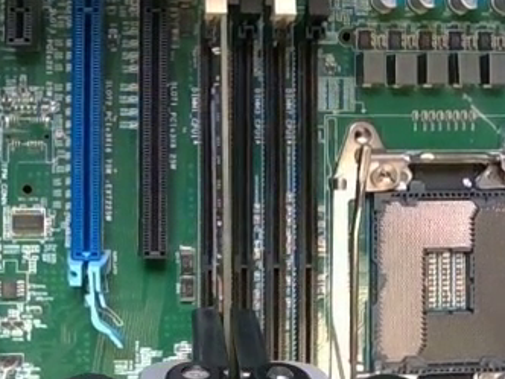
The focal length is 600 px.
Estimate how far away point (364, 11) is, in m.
0.197
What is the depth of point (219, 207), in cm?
19.1
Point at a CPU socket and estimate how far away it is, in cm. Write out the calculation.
Pixel: (444, 265)
Opposite edges: (446, 192), (446, 372)
Size in pixels = 372 − 192 = 180 px
Actual size ≈ 5.8 cm
Depth = focal length × actual size / size in pixels = 600 × 5.8 / 180 = 19.3 cm
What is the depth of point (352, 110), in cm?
19.5
